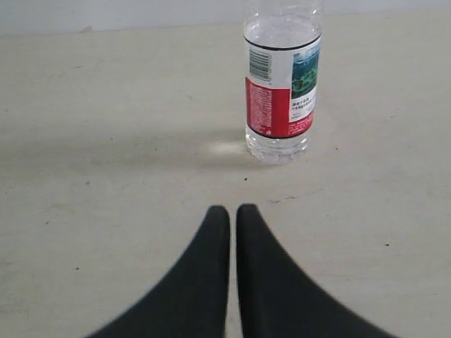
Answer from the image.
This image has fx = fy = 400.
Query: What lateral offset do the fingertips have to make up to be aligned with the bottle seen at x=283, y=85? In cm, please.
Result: 4.2 cm to the right
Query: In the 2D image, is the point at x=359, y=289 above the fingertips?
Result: no
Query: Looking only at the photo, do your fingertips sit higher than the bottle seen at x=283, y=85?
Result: no
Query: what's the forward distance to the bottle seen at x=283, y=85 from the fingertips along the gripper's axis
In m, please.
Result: 0.217 m
